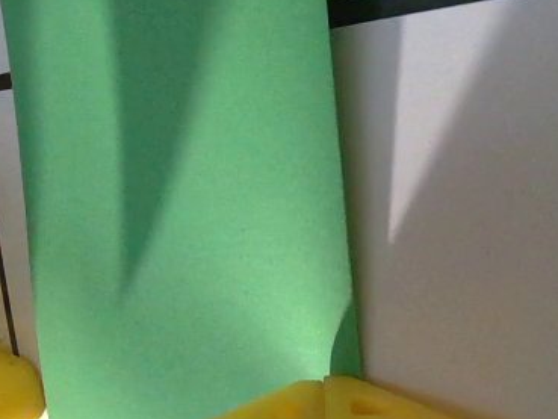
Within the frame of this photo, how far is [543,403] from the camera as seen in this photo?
7.1 cm

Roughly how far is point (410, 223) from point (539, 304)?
19 mm

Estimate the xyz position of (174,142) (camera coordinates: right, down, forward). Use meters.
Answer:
(-0.018, -0.012, 0.107)

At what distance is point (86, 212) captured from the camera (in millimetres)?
131

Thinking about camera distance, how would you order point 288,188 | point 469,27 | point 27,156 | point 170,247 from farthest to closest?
1. point 27,156
2. point 170,247
3. point 288,188
4. point 469,27

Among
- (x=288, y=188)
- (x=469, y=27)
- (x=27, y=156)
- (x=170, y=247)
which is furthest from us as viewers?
(x=27, y=156)

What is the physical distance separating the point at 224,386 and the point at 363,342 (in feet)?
0.113

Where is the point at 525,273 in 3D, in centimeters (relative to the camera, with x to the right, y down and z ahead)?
(2.9, 0.8, 7.0)

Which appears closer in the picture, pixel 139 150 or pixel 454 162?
pixel 454 162

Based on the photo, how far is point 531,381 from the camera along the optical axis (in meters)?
0.072

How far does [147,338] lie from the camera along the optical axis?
0.125 metres

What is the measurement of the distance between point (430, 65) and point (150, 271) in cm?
7.1

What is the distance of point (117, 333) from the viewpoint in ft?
0.433

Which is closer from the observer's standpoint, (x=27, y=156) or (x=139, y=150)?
(x=139, y=150)

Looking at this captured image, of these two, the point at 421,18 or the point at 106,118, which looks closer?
the point at 421,18

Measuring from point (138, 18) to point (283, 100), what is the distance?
0.037 metres

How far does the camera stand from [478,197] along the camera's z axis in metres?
0.072

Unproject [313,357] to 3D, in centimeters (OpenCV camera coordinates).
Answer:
(0.6, 2.3, 9.4)

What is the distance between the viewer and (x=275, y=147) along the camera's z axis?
9.1 cm

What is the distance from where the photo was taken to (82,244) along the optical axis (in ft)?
0.442

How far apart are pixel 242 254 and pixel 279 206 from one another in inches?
0.50

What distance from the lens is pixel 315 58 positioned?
0.082 m
